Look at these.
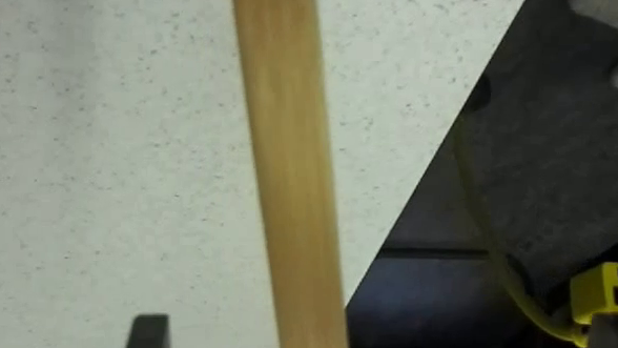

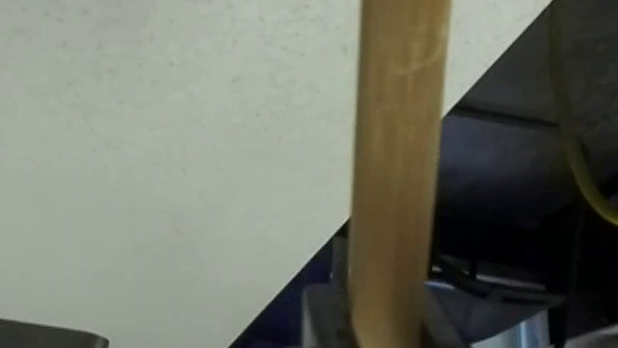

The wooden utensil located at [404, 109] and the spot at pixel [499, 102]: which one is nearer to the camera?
The wooden utensil located at [404, 109]

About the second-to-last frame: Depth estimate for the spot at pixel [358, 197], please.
14.4 in

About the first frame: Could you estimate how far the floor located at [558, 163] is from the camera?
65.0 in

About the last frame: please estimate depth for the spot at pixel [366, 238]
5.6 in

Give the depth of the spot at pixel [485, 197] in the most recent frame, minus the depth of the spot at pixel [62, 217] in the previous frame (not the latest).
68.0 in

